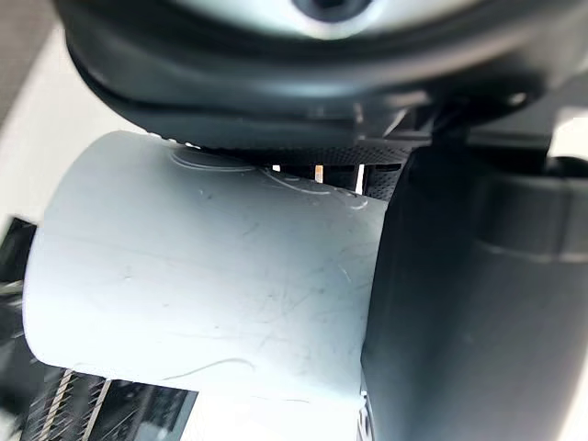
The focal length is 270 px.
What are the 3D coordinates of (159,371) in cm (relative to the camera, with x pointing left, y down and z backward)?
(3.8, 3.5, -7.0)

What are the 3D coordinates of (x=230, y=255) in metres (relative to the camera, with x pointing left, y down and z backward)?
(0.019, 0.005, -0.067)

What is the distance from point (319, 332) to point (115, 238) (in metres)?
0.053

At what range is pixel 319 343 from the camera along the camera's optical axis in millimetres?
67

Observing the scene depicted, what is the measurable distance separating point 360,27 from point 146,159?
0.196 ft

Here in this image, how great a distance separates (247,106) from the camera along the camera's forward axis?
0.049 metres

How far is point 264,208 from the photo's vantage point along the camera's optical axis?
0.072 m

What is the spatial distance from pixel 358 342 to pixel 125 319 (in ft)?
0.185

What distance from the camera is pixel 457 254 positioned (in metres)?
0.044

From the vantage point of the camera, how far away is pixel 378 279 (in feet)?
0.204

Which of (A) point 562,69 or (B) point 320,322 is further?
(B) point 320,322

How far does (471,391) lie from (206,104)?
2.64 inches

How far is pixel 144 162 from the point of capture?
0.071 metres

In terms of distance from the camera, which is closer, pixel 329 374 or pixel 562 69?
pixel 562 69

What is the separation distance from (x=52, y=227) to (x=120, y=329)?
2.8 centimetres

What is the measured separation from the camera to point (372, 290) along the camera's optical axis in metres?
0.065

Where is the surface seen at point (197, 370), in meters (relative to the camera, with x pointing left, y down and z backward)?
(0.027, 0.034, -0.068)

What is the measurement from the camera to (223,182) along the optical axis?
0.239ft

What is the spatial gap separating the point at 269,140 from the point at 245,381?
0.059 meters

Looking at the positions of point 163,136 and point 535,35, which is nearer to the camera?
point 535,35

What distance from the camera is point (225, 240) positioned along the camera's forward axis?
67 mm
